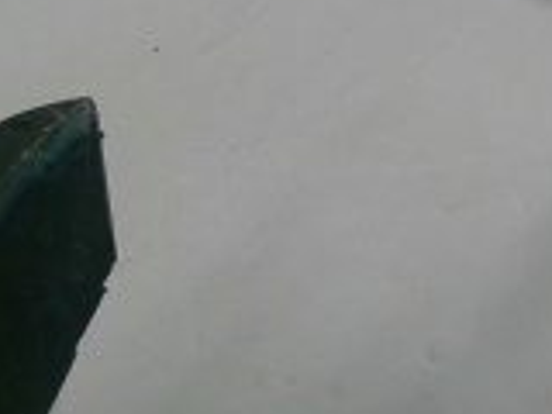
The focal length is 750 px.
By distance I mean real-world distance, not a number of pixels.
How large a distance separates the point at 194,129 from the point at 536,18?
0.106 meters

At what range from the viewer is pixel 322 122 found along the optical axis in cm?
21.0

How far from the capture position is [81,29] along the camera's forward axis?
0.843 ft

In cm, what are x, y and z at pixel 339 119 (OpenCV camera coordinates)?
(1.8, -2.5, 20.9)

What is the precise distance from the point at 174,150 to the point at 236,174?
2.2 cm

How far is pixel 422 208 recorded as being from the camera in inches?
7.32

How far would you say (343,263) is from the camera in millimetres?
181

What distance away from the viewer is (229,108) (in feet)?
0.722

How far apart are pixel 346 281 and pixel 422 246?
20 millimetres

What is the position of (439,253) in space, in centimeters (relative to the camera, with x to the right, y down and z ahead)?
(3.9, 1.1, 17.7)

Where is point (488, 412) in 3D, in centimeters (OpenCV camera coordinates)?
(4.4, 4.3, 15.3)

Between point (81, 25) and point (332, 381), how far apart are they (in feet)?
0.516

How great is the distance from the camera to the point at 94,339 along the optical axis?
183 millimetres

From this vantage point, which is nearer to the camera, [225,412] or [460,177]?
[225,412]

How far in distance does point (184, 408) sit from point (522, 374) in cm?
7.4

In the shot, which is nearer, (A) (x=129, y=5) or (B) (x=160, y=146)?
(B) (x=160, y=146)

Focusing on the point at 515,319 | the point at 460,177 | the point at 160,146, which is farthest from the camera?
the point at 160,146

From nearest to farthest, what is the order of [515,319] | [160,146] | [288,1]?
[515,319], [160,146], [288,1]

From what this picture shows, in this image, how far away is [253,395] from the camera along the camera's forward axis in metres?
0.166

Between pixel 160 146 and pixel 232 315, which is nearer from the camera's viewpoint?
pixel 232 315

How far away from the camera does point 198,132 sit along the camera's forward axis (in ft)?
0.711

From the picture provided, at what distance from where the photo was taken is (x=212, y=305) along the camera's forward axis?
0.182m
